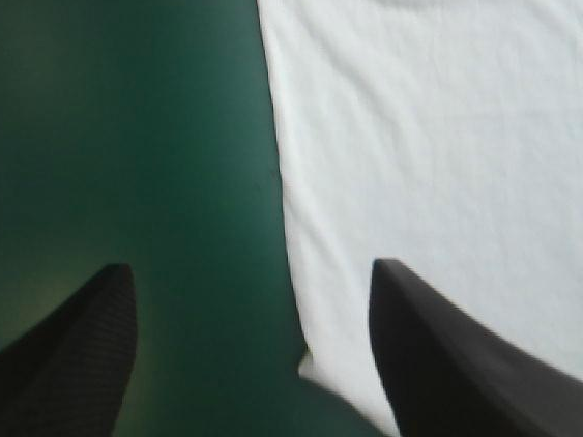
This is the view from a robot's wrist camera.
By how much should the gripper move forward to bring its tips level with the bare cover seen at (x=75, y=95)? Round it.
about 24 cm
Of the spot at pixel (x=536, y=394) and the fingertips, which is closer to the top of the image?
the fingertips
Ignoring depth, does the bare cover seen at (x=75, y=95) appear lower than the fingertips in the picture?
no
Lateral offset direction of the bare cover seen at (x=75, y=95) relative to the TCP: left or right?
left
